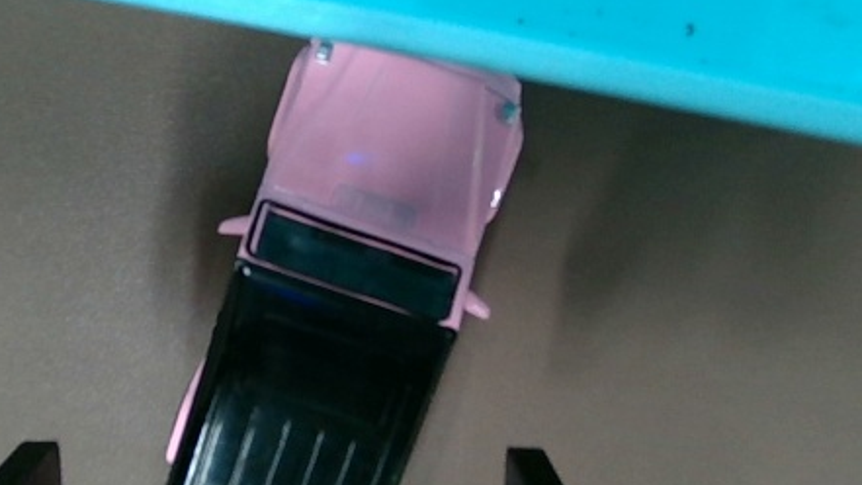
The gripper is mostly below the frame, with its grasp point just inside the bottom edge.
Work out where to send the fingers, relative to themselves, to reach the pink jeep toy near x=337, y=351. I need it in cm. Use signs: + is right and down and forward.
(1.0, -2.7, -0.4)
